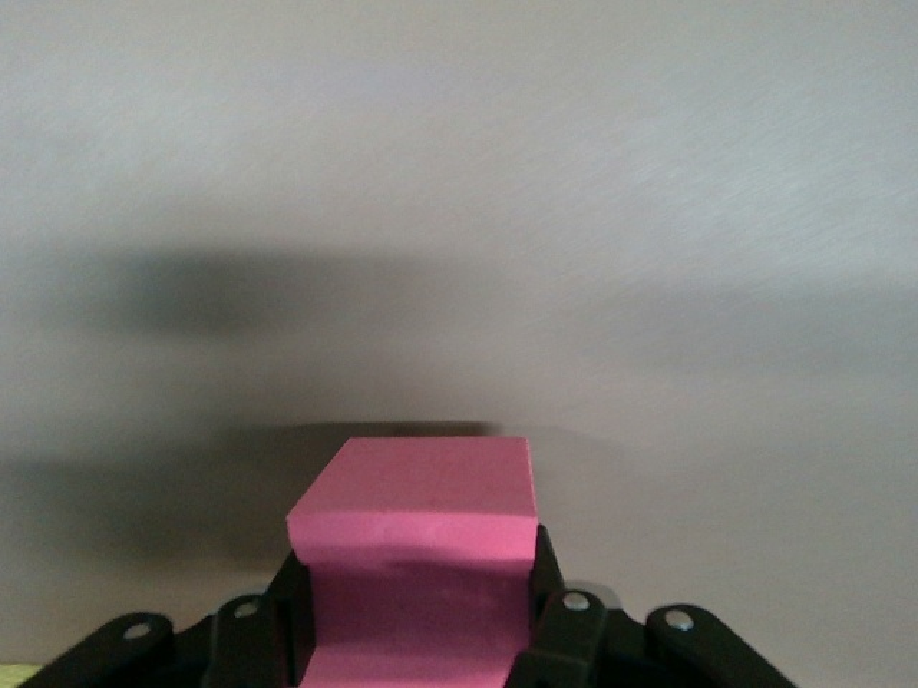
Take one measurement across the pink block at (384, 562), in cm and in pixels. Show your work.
Actual size ≈ 5.5 cm
Edges: (303, 562), (532, 562)
Size in pixels = 532 - 303 = 229 px
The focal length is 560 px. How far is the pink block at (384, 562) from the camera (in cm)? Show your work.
Depth = focal length · actual size / size in pixels = 560 · 5.5 / 229 = 13.4 cm
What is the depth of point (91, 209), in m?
0.200
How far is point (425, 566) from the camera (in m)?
0.130
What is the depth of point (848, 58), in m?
0.177
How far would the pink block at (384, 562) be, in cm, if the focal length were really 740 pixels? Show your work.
Depth = focal length · actual size / size in pixels = 740 · 5.5 / 229 = 17.8 cm
